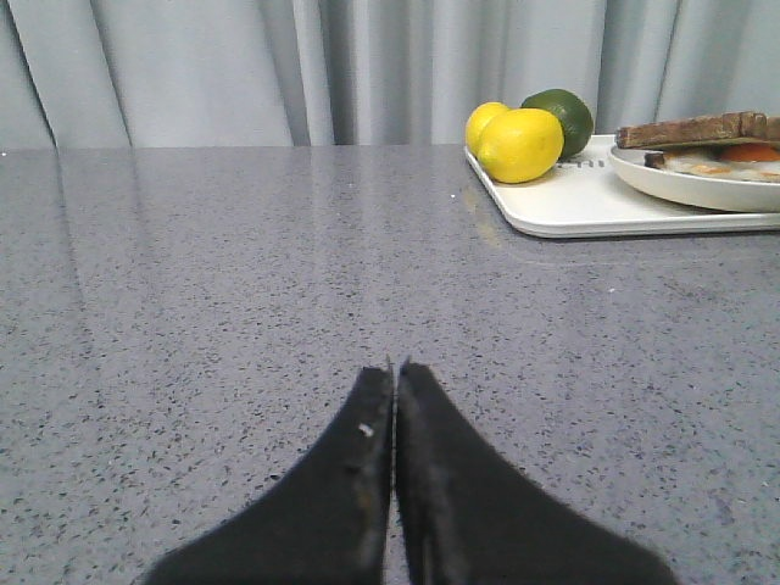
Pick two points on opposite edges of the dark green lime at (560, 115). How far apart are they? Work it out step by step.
Physical size ≈ 6.8 cm
Endpoints: (542, 92), (584, 145)
Size in the image = √((584 - 542)² + (145 - 92)²) = 68 px
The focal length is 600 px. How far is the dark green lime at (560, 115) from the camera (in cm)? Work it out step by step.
Depth = focal length × physical size / size in the image = 600 × 6.8 / 68 = 60.0 cm
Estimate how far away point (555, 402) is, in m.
0.24
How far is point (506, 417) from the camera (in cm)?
23.8
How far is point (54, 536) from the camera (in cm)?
19.2
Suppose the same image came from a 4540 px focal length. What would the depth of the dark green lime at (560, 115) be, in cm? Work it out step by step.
Depth = focal length × physical size / size in the image = 4540 × 6.8 / 68 = 454.0 cm
